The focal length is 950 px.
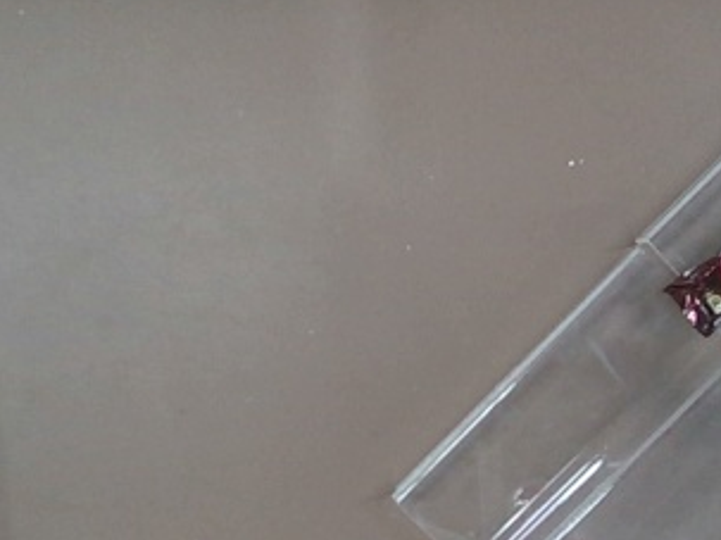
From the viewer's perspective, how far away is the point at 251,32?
2.095 feet

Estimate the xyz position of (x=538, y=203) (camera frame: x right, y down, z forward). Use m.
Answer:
(0.116, -0.044, 0.616)

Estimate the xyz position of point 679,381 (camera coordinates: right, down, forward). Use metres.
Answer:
(0.208, 0.072, 0.596)

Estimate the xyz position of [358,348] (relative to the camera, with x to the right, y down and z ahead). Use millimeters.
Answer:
(-1, 52, 622)

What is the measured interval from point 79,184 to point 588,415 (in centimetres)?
36.2

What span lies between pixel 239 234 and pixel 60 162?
121 millimetres

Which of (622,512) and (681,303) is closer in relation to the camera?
(681,303)

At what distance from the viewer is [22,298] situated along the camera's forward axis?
2.118 feet

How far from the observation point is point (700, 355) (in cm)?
59.5

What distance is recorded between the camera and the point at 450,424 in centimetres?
61.4

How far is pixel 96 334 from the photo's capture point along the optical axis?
2.099 ft

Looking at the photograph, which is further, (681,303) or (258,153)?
(258,153)

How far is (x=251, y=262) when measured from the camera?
0.631 m

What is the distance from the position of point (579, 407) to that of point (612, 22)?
0.250 meters

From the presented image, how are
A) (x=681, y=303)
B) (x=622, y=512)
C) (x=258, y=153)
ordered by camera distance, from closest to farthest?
1. (x=681, y=303)
2. (x=622, y=512)
3. (x=258, y=153)

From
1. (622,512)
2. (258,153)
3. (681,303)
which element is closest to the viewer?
(681,303)

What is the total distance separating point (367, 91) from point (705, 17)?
22.2cm

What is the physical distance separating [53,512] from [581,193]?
1.331 feet

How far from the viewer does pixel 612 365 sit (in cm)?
60.3

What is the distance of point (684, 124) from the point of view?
1.998 ft

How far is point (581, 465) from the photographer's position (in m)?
0.603

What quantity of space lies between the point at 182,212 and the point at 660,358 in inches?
12.80

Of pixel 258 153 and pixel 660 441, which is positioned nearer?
pixel 660 441
